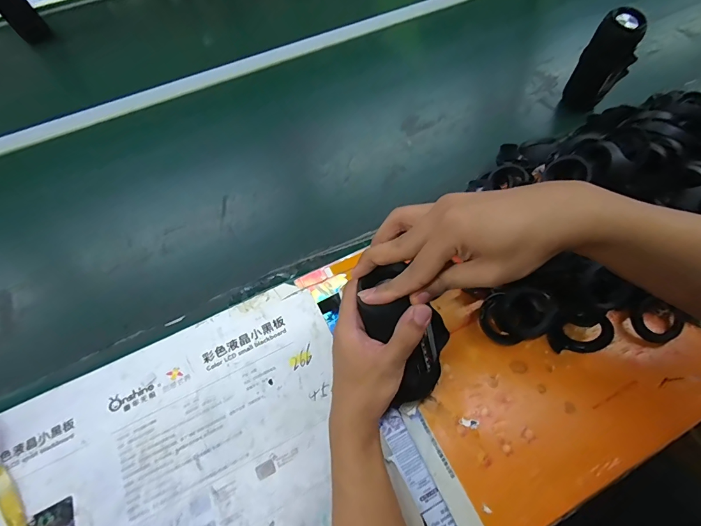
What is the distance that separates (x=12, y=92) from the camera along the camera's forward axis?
123.3cm

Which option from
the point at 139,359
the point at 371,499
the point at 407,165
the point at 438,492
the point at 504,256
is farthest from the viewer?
the point at 407,165

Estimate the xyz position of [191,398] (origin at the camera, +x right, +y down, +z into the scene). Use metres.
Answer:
(-0.188, 0.162, 0.441)

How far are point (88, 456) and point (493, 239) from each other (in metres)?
0.485

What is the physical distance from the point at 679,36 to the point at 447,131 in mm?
636

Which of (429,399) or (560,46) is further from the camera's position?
(560,46)

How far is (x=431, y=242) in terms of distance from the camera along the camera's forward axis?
0.927 feet

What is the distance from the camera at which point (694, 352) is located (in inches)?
16.24

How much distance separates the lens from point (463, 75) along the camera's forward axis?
1073 millimetres

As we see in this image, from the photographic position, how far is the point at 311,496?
381mm

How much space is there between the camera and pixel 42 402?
1.461 ft

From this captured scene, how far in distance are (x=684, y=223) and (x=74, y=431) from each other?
0.636 meters

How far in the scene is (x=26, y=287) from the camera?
0.553 m

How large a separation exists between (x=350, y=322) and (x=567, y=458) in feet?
0.908

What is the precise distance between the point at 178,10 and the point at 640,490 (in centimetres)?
158.9

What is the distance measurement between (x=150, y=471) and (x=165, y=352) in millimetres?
134

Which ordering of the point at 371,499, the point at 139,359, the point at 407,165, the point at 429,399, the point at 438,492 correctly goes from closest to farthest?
the point at 371,499 < the point at 438,492 < the point at 429,399 < the point at 139,359 < the point at 407,165

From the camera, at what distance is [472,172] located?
584 millimetres

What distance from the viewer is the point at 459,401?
0.413m

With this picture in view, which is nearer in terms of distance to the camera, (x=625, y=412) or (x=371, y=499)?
(x=371, y=499)

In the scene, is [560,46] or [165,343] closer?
[165,343]

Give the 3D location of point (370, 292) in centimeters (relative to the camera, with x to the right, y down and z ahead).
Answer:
(1.8, 2.6, 31.6)

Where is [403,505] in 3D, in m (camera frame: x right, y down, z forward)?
(0.052, 0.240, 0.357)
